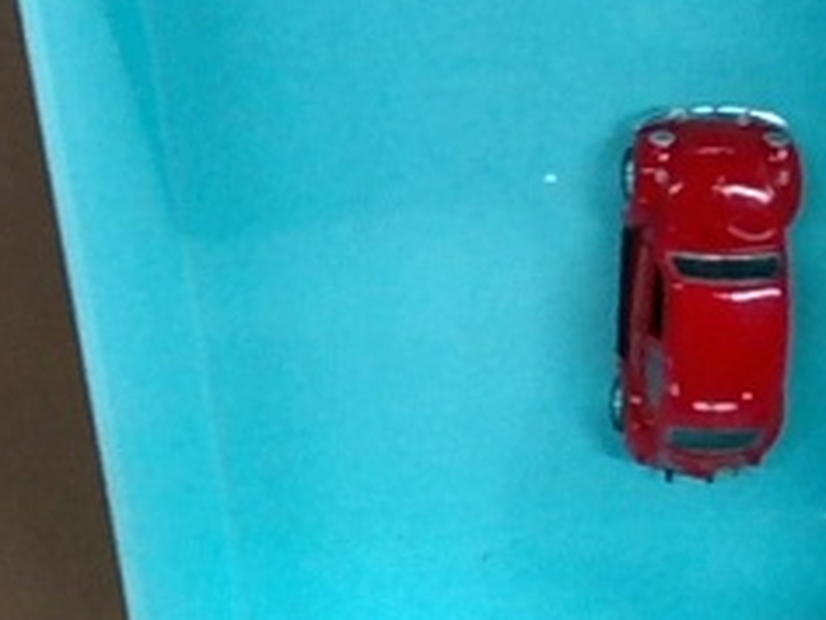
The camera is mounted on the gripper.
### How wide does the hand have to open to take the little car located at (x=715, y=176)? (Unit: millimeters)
44

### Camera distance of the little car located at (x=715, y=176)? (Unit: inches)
14.4

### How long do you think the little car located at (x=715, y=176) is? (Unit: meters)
0.103

